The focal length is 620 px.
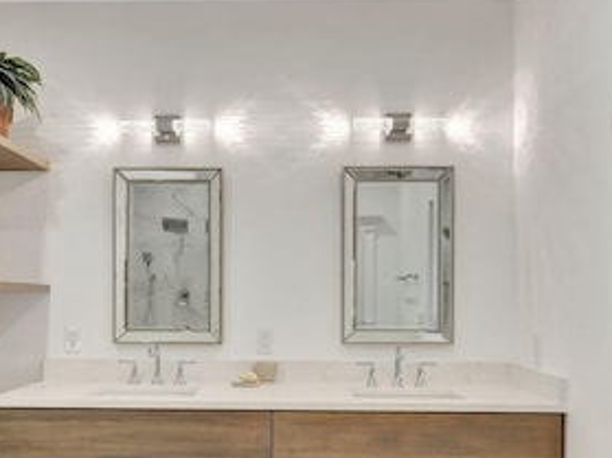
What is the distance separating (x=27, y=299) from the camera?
8.97ft

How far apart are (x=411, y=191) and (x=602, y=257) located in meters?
0.97

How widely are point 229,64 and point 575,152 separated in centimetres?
151

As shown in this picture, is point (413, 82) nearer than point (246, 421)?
No

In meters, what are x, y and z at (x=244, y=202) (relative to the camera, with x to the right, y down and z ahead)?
(-0.28, -0.11, 2.82)

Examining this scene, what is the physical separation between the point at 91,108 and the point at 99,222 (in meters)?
0.52

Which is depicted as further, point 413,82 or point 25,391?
point 413,82

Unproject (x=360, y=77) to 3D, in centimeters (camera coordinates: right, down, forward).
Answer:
(24, -66, 291)

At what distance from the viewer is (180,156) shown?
2.84 m

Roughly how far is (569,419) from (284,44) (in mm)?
1967

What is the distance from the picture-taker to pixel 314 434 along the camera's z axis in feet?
7.21

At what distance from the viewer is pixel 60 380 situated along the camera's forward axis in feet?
8.74

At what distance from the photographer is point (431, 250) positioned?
2802 mm

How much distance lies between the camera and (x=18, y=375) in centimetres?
268

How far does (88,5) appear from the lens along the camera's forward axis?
9.56 feet

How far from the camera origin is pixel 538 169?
259 cm

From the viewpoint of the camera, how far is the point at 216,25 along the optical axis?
2918 mm

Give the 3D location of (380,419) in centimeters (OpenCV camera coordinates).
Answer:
(27, 71, 221)

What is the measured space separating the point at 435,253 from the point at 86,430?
5.40 ft

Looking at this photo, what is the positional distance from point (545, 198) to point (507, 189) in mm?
350

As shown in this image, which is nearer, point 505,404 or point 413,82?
point 505,404
